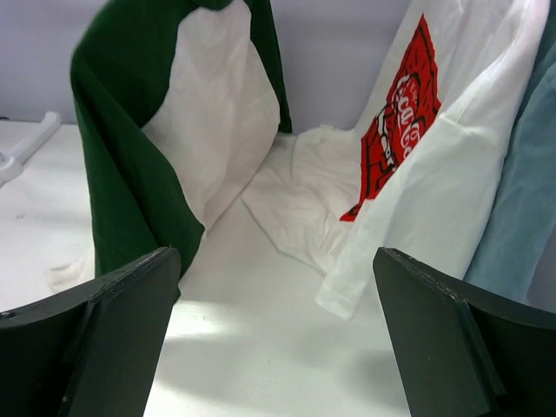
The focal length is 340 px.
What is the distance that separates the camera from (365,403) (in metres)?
0.39

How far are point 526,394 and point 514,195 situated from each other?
186 mm

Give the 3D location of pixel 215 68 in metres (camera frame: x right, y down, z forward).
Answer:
(-0.072, -0.166, 0.407)

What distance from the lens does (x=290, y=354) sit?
17.18 inches

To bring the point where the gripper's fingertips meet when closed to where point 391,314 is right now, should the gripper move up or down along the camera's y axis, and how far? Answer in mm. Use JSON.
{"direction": "down", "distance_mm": 20}

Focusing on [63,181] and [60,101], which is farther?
[60,101]

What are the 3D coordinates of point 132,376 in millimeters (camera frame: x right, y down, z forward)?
(-44, 52, 105)

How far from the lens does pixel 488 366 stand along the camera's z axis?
2.69 inches

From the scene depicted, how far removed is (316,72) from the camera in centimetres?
67.4

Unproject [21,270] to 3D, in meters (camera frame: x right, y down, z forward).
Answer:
(-0.406, 0.101, 0.540)

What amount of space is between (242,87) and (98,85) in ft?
1.02

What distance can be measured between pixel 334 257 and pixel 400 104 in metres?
0.26

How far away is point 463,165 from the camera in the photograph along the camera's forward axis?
223mm

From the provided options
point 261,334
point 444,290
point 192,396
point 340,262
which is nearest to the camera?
point 444,290

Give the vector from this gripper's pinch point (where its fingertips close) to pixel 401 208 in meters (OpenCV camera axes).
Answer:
(0.094, -0.019, 0.106)

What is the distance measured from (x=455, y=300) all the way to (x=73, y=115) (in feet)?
3.16

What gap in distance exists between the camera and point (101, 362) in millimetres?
87

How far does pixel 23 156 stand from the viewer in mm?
723

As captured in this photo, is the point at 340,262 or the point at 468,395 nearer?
the point at 468,395

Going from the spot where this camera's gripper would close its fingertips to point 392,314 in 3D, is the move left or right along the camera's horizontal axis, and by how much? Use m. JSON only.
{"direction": "right", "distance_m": 0.043}

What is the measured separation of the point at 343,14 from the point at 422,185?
0.47 metres

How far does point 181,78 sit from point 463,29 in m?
0.28

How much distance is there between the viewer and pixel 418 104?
1.556 feet

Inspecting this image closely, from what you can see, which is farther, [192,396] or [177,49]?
[192,396]

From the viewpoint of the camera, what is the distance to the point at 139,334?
110mm

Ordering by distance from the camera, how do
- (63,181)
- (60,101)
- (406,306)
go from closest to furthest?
(406,306)
(63,181)
(60,101)

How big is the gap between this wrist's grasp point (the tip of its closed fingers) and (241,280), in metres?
0.38
